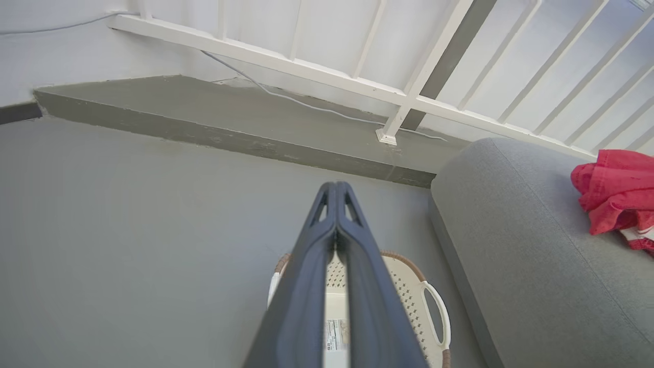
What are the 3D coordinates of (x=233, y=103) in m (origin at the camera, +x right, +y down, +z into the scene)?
(-0.290, -0.231, 0.784)

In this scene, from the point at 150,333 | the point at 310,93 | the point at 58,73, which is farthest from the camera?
the point at 310,93

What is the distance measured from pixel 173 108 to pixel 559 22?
1.325 m

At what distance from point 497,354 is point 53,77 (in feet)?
3.797

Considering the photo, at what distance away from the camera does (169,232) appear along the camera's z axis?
522 millimetres

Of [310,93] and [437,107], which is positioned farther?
[310,93]

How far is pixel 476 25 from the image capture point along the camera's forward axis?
81.5 cm

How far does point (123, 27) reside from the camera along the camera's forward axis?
0.594 m

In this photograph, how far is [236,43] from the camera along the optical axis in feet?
2.180

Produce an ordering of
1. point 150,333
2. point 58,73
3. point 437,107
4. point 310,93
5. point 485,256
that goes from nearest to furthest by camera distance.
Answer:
point 150,333
point 485,256
point 58,73
point 437,107
point 310,93

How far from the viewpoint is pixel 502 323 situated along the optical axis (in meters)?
0.442

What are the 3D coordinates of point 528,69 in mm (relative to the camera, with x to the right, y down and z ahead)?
(818, -433, 966)

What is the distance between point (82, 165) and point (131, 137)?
13.5 centimetres

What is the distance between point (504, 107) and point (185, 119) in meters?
1.252

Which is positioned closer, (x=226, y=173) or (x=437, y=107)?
(x=226, y=173)

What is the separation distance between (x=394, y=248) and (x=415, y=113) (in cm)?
61.3

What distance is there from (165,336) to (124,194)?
326 mm

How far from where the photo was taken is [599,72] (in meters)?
0.752

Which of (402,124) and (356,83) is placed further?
(402,124)

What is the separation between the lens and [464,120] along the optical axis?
858 mm

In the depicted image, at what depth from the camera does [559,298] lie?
37.1 cm

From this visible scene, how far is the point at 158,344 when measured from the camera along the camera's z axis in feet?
1.283

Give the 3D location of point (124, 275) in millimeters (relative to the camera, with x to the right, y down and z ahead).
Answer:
(-368, 183, 443)
